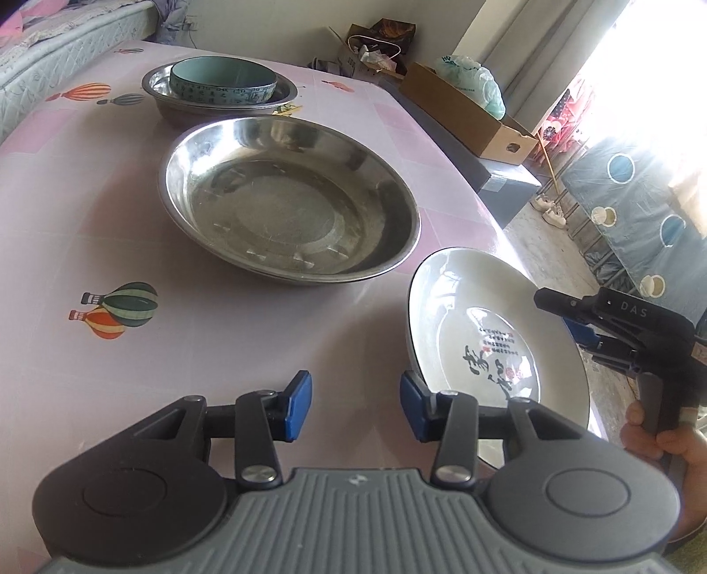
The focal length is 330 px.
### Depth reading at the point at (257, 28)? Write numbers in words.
One thousand two hundred sixty millimetres

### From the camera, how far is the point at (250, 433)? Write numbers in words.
Seventy-six millimetres

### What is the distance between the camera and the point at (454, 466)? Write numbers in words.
Sixty-three millimetres

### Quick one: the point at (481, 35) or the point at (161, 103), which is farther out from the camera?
The point at (481, 35)

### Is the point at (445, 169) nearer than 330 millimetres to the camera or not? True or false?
False

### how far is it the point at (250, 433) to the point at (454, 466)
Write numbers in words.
Fifty millimetres

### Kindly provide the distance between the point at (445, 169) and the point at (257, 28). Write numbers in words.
One thousand six hundred sixty-one millimetres

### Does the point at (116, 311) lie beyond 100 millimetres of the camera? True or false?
True

